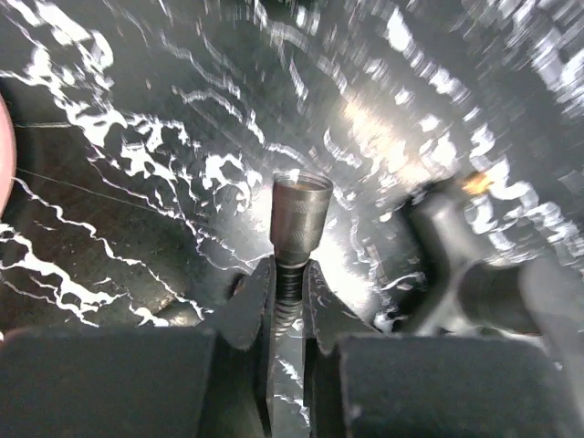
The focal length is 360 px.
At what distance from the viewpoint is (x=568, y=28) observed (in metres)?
0.347

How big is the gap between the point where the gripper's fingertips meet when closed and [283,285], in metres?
0.009

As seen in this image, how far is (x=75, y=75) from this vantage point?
0.238 metres

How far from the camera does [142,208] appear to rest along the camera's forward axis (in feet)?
0.832

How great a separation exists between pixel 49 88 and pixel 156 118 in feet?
0.226

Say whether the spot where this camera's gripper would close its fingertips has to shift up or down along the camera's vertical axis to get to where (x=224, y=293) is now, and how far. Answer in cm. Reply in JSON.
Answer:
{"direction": "down", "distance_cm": 3.5}

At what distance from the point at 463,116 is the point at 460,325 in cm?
18.4

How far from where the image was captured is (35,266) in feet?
0.779

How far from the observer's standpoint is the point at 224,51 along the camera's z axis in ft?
0.863

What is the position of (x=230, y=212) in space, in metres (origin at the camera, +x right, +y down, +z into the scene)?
(-0.048, -0.008, 0.270)

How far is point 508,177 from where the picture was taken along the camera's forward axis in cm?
33.8

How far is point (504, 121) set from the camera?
1.093 ft

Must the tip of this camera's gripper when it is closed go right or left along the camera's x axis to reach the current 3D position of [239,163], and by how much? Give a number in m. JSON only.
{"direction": "left", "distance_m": 0.039}

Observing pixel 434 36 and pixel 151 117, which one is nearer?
pixel 151 117

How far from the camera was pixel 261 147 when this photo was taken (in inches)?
10.78

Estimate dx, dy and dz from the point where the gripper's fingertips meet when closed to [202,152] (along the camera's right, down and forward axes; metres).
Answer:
(-0.065, -0.071, 0.113)

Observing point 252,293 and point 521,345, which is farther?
point 252,293

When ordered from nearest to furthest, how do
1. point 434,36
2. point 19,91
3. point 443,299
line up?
1. point 19,91
2. point 443,299
3. point 434,36

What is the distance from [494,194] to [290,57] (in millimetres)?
225

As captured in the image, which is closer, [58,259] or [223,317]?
[223,317]

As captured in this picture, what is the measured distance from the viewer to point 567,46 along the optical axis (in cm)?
34.8

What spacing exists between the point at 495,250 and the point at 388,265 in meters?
0.116

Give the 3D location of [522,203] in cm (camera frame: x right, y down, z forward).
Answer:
(22.3, -1.8, 34.3)

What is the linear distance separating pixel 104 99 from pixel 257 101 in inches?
4.22

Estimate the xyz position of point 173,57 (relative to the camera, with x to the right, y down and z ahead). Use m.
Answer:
(-0.086, -0.118, 0.254)

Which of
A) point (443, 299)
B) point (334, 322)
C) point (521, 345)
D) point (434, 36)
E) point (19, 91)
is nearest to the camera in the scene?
point (521, 345)

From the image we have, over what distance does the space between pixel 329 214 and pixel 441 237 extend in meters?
0.091
